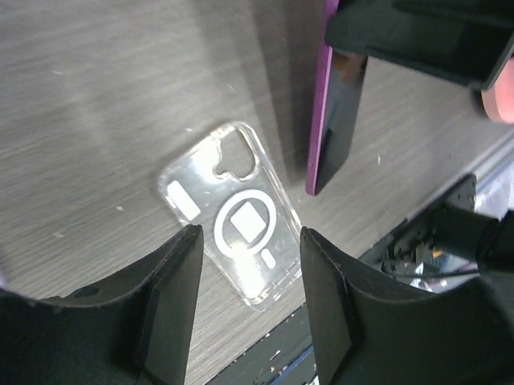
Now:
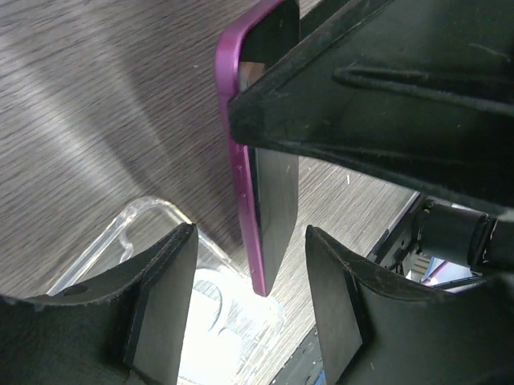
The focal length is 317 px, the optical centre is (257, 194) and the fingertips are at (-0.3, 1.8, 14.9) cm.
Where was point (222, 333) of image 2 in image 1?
[264, 250]
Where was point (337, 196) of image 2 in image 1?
[368, 172]
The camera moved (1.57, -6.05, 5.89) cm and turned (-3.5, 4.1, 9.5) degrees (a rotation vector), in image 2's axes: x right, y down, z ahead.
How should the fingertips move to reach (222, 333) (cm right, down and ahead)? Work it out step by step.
In image 1: (264, 250)
Lens distortion: small
With the camera's turn undone = (264, 250) rotated by (3.5, -4.1, -9.5) degrees = (249, 230)
Disparity in y = 230 − 333 = -103 px
Pixels from centre = 230 − 194 = 36 px
Depth = (focal length × move down − pixels from centre × move ahead) / disparity = (317 × (-6.05) − 36 × 5.89) / (-103) = (-1917.85 − 212.04) / (-103) = -2129.89 / (-103) = 20.7 cm
Right of the camera = (x − centre x) × depth / focal length = (222 − 257) × 20.7 / 317 = -2.3 cm
Down from the camera = (y − centre y) × depth / focal length = (333 − 194) × 20.7 / 317 = 9.1 cm
Offset = (right, down, depth) − fingertips = (-2.3, 9.1, 20.7) − (-0.3, 1.8, 14.9) = (-2.0, 7.3, 5.8) cm
Between the fingers? no
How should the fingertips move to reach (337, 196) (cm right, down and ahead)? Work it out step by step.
In image 1: (368, 172)
Lens distortion: small
With the camera's turn undone = (368, 172) rotated by (3.5, -4.1, -9.5) degrees = (337, 137)
Disparity in y = 137 − 196 = -59 px
Pixels from centre = 137 − 194 = -57 px
Depth = (focal length × move down − pixels from centre × move ahead) / disparity = (317 × (-6.05) − (-57) × 5.89) / (-59) = (-1917.85 − (-335.73)) / (-59) = -1582.12 / (-59) = 26.8 cm
Right of the camera = (x − centre x) × depth / focal length = (337 − 257) × 26.8 / 317 = 6.8 cm
Down from the camera = (y − centre y) × depth / focal length = (196 − 194) × 26.8 / 317 = 0.2 cm
Offset = (right, down, depth) − fingertips = (6.8, 0.2, 26.8) − (-0.3, 1.8, 14.9) = (7.1, -1.6, 11.9) cm
Between the fingers? no
